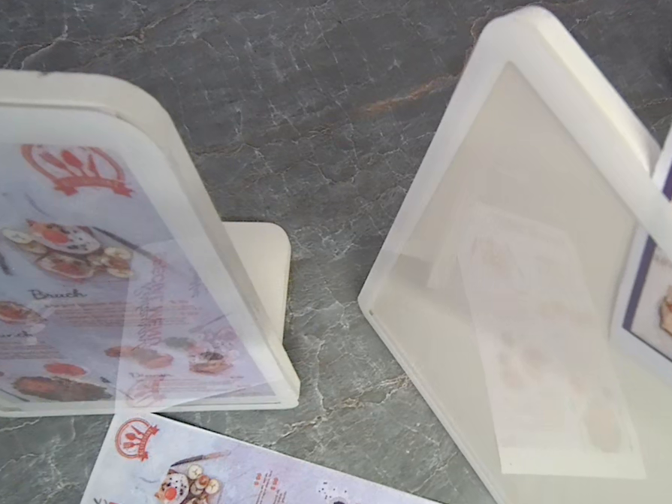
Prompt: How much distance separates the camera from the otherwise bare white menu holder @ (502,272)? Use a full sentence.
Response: Looking through the camera, the otherwise bare white menu holder @ (502,272) is about 0.179 meters away.

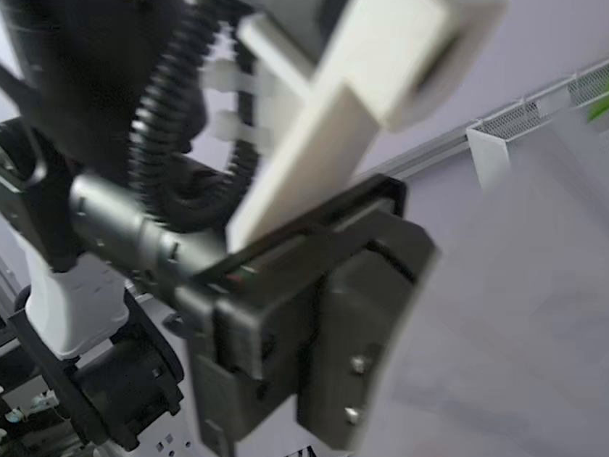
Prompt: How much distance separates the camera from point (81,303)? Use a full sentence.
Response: Looking through the camera, point (81,303) is about 0.348 meters away.

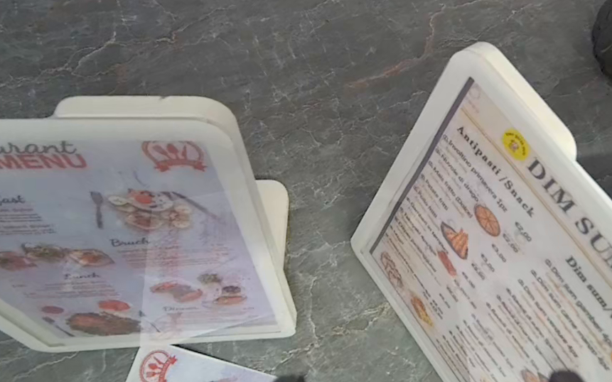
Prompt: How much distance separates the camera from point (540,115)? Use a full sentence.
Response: Looking through the camera, point (540,115) is about 0.151 meters away.

